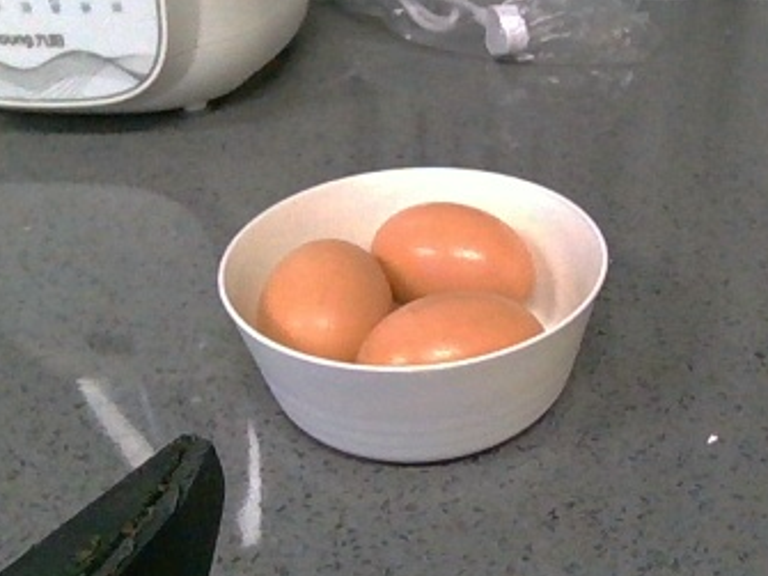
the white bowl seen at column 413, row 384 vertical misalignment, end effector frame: down 0.077 m
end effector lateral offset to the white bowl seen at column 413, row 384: left 0.031 m
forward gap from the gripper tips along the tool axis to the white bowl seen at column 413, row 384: 0.112 m
